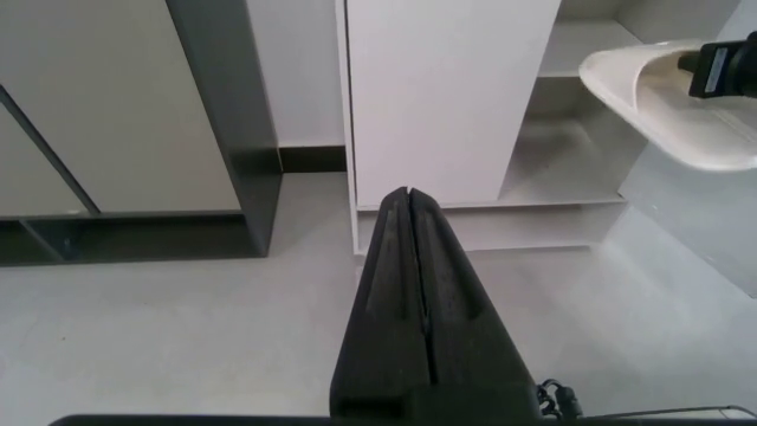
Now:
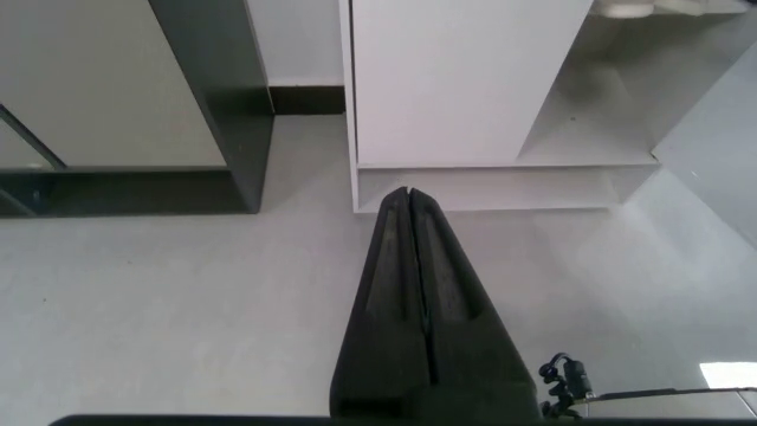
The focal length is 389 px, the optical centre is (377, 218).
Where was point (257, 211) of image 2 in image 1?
[266, 255]
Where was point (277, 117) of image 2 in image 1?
[285, 175]
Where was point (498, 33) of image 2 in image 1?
[468, 90]
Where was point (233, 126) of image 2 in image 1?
[248, 175]
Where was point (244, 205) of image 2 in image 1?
[255, 248]
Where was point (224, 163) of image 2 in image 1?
[239, 207]
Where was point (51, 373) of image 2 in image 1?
[62, 408]
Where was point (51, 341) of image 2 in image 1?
[65, 377]
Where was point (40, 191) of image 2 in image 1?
[71, 239]
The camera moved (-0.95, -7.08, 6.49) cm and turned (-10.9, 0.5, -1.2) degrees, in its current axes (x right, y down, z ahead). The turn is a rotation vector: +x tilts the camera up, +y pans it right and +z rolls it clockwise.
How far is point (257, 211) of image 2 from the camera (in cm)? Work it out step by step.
Match in image 1: (266, 255)
Lens distortion: small
Without the rotation = (266, 255) rotated by (10.9, -0.5, 1.2) degrees = (262, 178)
Disparity in y = 178 - 211 = -33 px
Pixels from centre = 178 - 218 = -40 px
Depth = (focal length × move down - pixels from centre × move ahead) / disparity = (389 × (-7.08) - (-40) × 6.49) / (-33) = (-2754.12 - (-259.6)) / (-33) = -2494.52 / (-33) = 75.6 cm
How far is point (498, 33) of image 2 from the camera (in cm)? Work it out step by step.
Match in image 1: (468, 90)
Lens distortion: small
Without the rotation = (468, 90) rotated by (10.9, -0.5, 1.2) degrees = (476, 4)
Disparity in y = 4 - 33 = -29 px
Pixels from centre = 4 - 218 = -214 px
Depth = (focal length × move down - pixels from centre × move ahead) / disparity = (389 × (-7.08) - (-214) × 6.49) / (-29) = (-2754.12 - (-1388.86)) / (-29) = -1365.26 / (-29) = 47.1 cm
